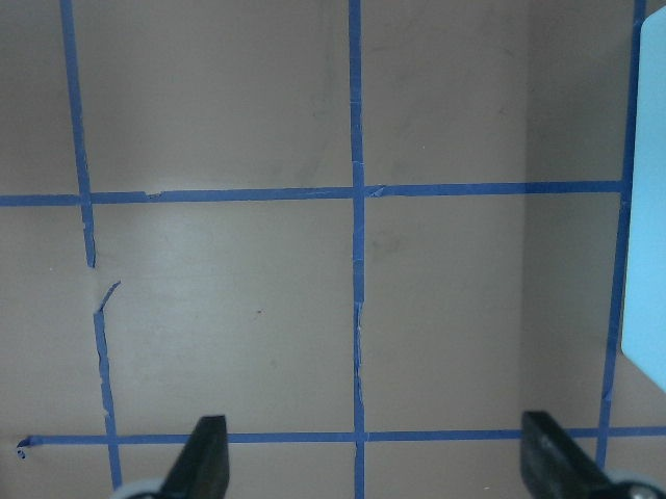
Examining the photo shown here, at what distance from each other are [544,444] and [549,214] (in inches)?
13.65

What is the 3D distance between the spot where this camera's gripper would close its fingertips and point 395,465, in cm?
36.6

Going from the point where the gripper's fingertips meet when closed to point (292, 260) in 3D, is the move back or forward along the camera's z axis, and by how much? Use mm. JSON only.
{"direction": "forward", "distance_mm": 287}

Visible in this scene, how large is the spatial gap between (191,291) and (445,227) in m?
0.243

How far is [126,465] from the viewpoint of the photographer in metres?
0.490

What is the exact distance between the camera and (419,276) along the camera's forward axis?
44.9 cm

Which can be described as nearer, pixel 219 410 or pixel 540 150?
pixel 540 150

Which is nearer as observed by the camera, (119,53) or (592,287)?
(119,53)

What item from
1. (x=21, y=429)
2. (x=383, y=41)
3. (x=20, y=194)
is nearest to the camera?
(x=383, y=41)

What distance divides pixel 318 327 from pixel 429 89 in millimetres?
237

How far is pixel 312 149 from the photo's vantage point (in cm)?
42.7

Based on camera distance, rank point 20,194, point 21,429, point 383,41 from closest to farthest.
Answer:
point 383,41
point 20,194
point 21,429

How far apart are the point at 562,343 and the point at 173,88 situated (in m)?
0.425

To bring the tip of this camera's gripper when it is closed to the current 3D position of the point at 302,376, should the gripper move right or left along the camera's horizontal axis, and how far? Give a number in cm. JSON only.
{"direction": "left", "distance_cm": 4.4}

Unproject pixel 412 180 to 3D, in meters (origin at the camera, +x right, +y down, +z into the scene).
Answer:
(0.069, -0.062, 0.431)

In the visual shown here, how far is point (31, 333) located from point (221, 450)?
41.7 centimetres

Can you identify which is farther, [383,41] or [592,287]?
[592,287]

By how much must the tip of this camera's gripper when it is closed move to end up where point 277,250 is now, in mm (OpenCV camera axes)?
(-65, -57, 285)

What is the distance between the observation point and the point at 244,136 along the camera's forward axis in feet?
1.396

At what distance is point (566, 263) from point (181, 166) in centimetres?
36.0

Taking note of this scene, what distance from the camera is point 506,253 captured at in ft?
1.454

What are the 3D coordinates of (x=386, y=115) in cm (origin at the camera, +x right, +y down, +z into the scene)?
(4.5, -11.6, 42.1)

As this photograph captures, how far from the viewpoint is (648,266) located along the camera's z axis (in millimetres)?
405

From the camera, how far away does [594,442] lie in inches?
18.85

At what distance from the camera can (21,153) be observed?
1.413 feet

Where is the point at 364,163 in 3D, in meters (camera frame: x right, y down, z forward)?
(0.026, -0.076, 0.429)

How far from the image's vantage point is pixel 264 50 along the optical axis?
0.411m
